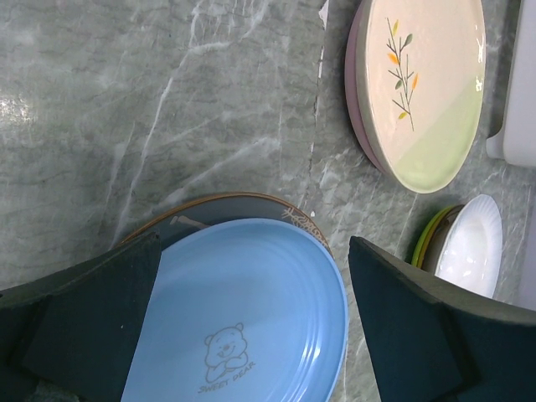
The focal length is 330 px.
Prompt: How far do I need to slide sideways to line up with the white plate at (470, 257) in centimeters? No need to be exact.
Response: 26 centimetres right

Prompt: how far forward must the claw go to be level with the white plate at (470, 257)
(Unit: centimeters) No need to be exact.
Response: ~13 centimetres

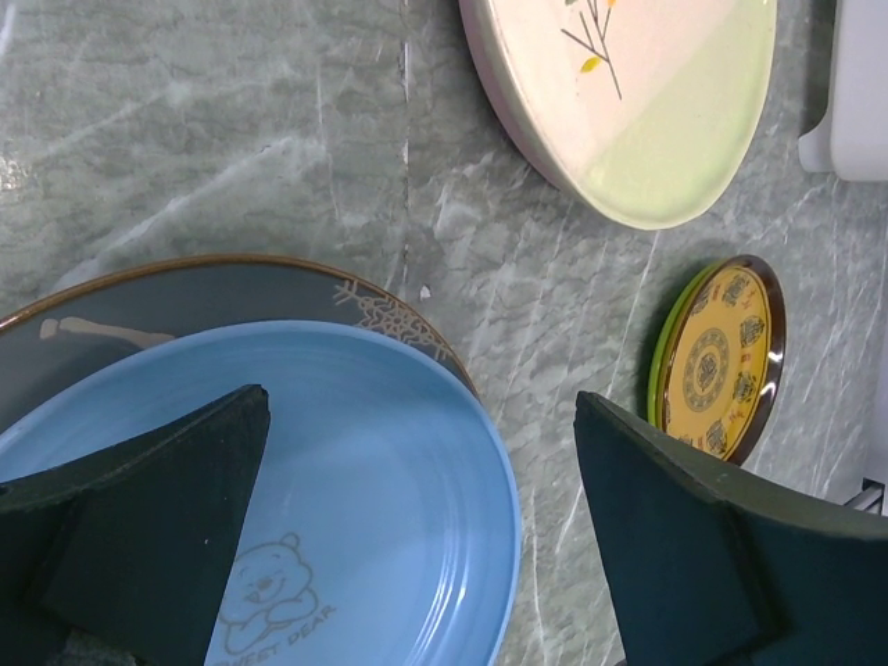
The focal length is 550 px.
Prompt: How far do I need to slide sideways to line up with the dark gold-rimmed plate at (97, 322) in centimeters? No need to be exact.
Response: 9 centimetres left

